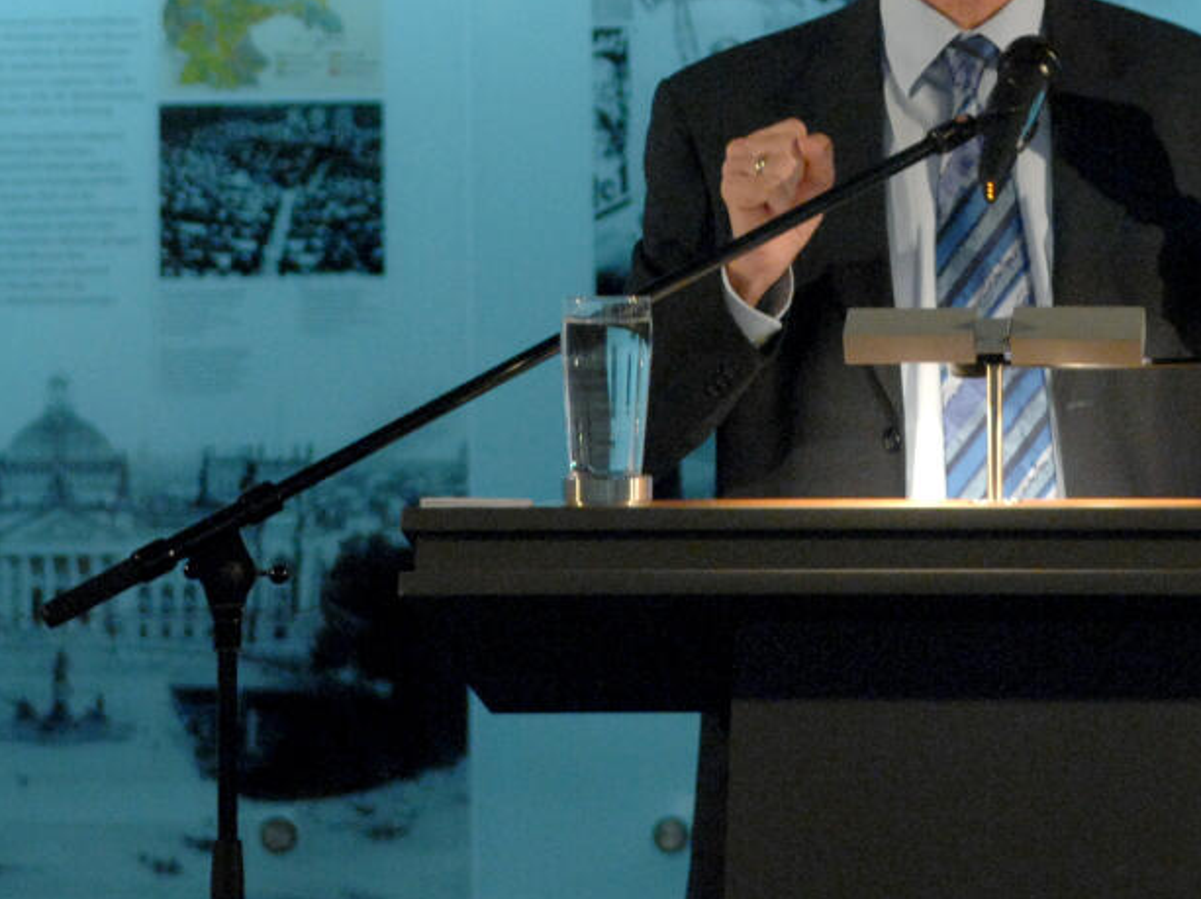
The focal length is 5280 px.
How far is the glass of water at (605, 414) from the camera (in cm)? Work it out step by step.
Endpoints: (606, 297), (605, 507)
True size ≈ 17.2 cm
Apparent size = sqrt((606 - 605)^2 + (507 - 297)^2) = 210 px
Distance from the camera = focal length * true size / apparent size = 5280 * 17.2 / 210 = 432.5 cm
